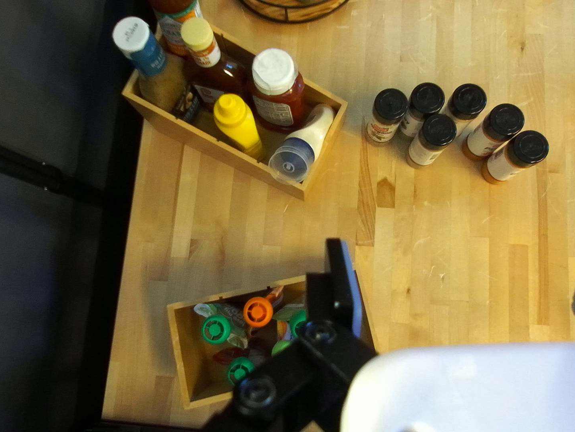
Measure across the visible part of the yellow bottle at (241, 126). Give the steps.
Real span ~ 4.0 cm
Endpoints: (229, 137), (253, 117)
Span in the image = sqrt((253 - 229)**2 + (137 - 117)**2) = 31 px
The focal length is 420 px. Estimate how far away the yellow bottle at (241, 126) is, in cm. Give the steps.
Depth = focal length * real span / span in the image = 420 * 4.0 / 31 = 54.2 cm
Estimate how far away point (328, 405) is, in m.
0.11
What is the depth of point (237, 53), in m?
0.59
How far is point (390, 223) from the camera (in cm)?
63.6
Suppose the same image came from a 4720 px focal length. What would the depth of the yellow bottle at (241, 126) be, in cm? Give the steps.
Depth = focal length * real span / span in the image = 4720 * 4.0 / 31 = 609.0 cm
